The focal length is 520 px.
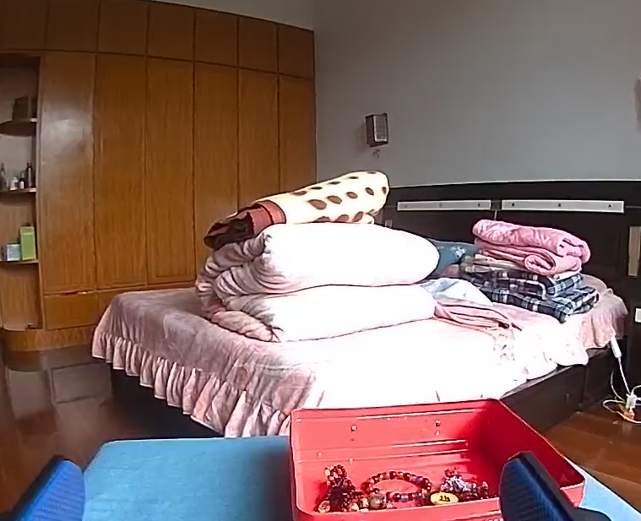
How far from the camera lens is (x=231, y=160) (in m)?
3.987

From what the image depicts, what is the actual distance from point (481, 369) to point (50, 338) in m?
2.893

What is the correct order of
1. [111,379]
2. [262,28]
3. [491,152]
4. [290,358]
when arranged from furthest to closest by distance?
[262,28] → [491,152] → [111,379] → [290,358]

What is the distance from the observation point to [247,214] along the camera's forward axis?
142.0 centimetres

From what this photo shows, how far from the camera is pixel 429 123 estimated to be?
3.467m

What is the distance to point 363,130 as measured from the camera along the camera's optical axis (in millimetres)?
3969

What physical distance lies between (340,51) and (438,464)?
4.095 metres

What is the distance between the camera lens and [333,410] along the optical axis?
22.65 inches

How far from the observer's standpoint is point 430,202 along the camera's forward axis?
343.8 cm

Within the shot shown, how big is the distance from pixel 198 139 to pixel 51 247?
1.354 m

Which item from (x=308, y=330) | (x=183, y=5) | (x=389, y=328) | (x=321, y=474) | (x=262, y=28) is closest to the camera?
(x=321, y=474)

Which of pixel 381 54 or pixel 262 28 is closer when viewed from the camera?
pixel 381 54

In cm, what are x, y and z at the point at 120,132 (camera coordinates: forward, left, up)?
(343.7, 140.7, 93.2)

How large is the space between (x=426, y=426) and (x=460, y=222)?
9.112 ft

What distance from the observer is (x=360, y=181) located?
1.637 m

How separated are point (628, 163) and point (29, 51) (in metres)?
3.776

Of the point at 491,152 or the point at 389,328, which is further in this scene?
the point at 491,152

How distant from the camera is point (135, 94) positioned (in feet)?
11.419

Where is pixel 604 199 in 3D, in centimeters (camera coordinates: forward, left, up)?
(247.0, -151.3, 35.2)

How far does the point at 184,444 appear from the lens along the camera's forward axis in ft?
2.018

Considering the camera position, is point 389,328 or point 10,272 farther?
point 10,272

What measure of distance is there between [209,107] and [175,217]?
903mm

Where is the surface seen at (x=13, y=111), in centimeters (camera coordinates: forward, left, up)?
(315.6, 217.4, 112.8)
